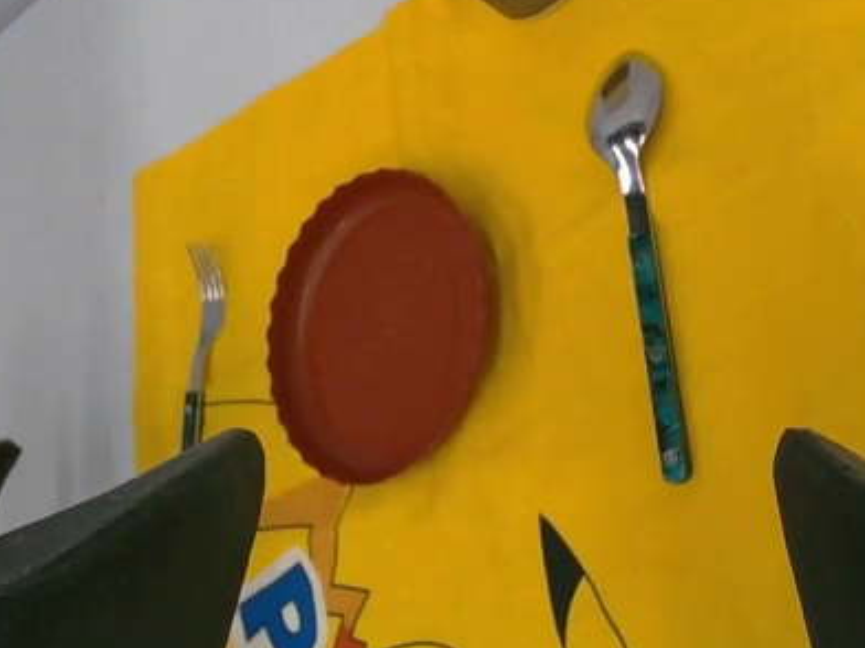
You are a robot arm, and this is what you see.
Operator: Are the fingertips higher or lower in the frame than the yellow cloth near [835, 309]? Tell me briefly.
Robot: The fingertips are lower in the frame.
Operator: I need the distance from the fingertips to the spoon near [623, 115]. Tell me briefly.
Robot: roughly 29.7 centimetres
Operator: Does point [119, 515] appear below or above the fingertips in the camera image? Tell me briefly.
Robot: In the camera image, point [119, 515] is below the fingertips.
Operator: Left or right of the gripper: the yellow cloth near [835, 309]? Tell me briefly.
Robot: Right for the yellow cloth near [835, 309].
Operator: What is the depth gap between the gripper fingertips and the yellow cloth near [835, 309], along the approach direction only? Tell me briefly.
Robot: Looks like 15.2 centimetres.
